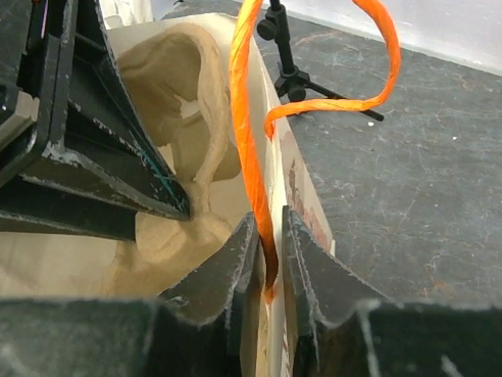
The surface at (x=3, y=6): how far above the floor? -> 13.3 inches
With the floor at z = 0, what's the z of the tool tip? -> 10.9 inches
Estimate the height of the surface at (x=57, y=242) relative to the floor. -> 9.4 inches
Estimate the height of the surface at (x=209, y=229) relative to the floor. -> 9.0 inches
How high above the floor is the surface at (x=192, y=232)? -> 9.0 inches
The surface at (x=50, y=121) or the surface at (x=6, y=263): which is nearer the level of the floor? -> the surface at (x=6, y=263)
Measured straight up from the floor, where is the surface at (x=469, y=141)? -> 0.0 inches
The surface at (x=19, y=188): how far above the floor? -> 10.8 inches
